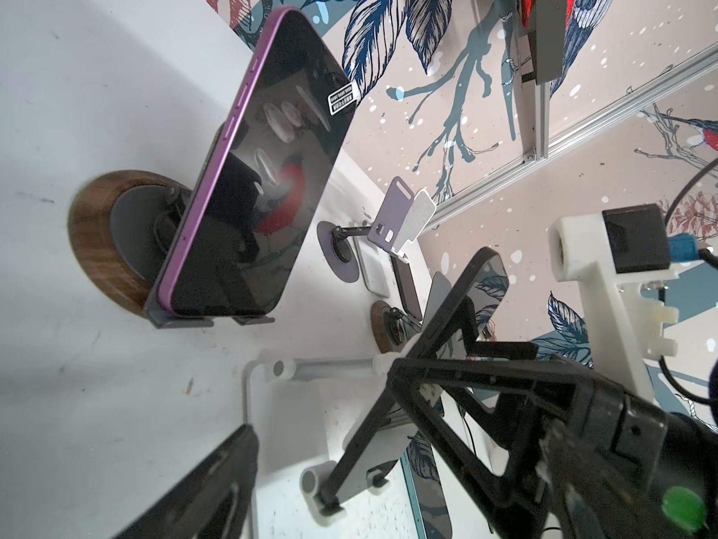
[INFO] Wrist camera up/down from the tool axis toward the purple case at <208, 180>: up
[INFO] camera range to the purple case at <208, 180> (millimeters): 133
